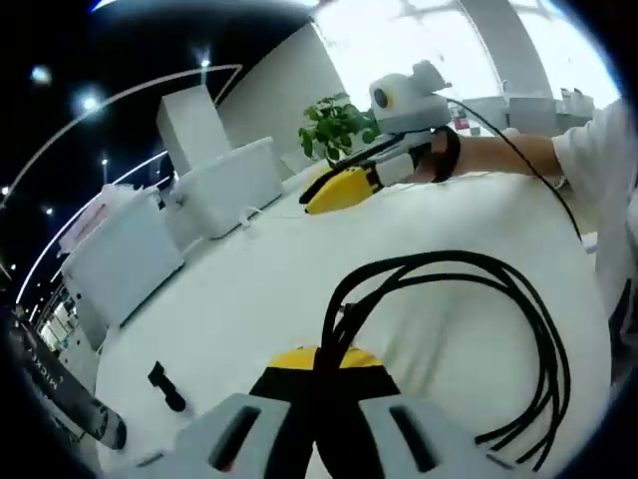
Input: Depth of point [380, 104] from the viewer (millimetres)? A rough figure will do. Just the number.
Output: 183
Input: Point [158, 193] is further than point [403, 163] by how much (millimetres)? A rough figure will do. Just the number.
Output: 346
Input: Point [366, 187] vs point [163, 325]: is the first one nearer the camera? (Y/N)
Output: Y
Input: Is point [420, 242] nearer to the point the photo was taken from than point [278, 221]? (Y/N)
Output: Y
Input: Distance of point [163, 325] relative to point [420, 242] (millimetres)? A rough figure will do. Just the number.
Output: 455
